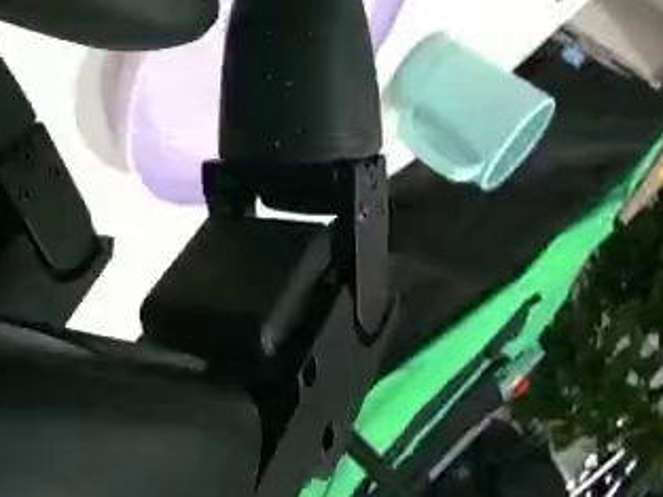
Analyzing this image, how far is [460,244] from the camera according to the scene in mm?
998

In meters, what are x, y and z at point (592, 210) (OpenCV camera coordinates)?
(0.348, -0.053, 1.136)

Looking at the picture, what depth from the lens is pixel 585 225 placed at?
3.845 ft

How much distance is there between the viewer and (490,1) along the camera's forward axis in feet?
2.028

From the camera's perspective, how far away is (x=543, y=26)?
76.7 centimetres

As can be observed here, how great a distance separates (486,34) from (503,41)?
4.7 cm

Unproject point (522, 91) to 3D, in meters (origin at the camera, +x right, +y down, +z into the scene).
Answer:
(0.126, -0.105, 0.558)

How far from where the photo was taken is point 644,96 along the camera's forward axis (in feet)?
3.921

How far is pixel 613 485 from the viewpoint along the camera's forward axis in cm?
426.3

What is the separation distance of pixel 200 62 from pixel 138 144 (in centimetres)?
4.9

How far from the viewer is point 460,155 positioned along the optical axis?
558 millimetres

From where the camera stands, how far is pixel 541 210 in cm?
106.6

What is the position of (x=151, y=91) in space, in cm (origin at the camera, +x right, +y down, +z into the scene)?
(-7.5, -6.6, 34.1)

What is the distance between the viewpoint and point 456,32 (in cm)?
60.7
